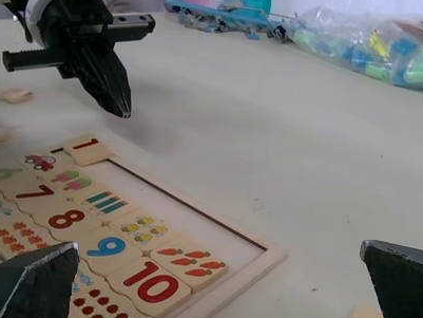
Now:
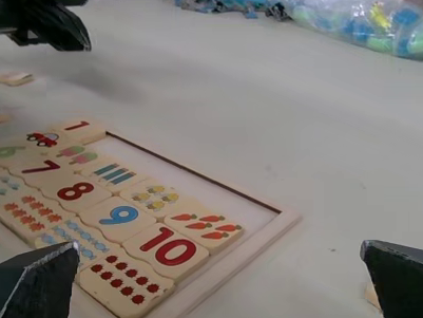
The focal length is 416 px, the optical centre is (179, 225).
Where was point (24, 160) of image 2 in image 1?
[20, 183]
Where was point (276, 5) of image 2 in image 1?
[278, 28]
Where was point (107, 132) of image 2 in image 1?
[104, 157]
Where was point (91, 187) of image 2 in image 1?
[82, 215]
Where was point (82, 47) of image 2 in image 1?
moved
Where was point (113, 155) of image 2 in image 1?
[107, 182]
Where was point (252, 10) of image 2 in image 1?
[254, 30]
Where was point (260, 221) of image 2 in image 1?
[245, 258]
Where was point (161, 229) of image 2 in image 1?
[147, 264]
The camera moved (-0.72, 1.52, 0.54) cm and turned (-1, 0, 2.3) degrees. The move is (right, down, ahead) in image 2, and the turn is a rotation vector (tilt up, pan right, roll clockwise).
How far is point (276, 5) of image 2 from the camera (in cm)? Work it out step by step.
In image 1: (278, 28)
Lens distortion: small
Without the rotation = (278, 28) rotated by (1, 0, -2.3) degrees = (271, 15)
Shift in y = 15 - 5 = 10 px
Pixels from centre = 15 - 225 = -210 px
Depth = (focal length * move down - pixels from centre * move ahead) / shift = (416 * 1.52 - (-210) * 0.54) / 10 = (632.32 - (-113.4)) / 10 = 745.72 / 10 = 74.6 cm
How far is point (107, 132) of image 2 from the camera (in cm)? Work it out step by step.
In image 1: (104, 157)
Lens distortion: small
Without the rotation = (104, 157) rotated by (1, 0, -2.3) degrees = (101, 153)
Shift in y = 153 - 132 = 21 px
Pixels from centre = 153 - 225 = -72 px
Depth = (focal length * move down - pixels from centre * move ahead) / shift = (416 * 1.52 - (-72) * 0.54) / 21 = (632.32 - (-38.88)) / 21 = 671.2 / 21 = 32.0 cm
